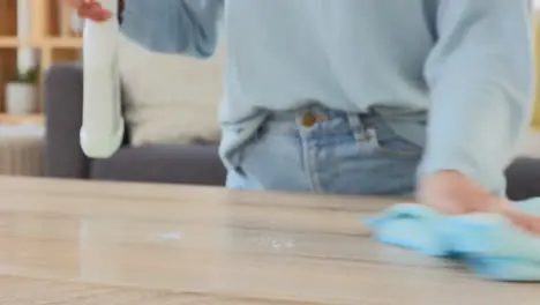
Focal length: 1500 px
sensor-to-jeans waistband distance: 9 feet
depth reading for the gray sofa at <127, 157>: 15 feet
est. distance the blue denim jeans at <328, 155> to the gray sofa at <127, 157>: 6 feet
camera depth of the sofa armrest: 15 feet
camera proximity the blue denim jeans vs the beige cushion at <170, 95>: the blue denim jeans
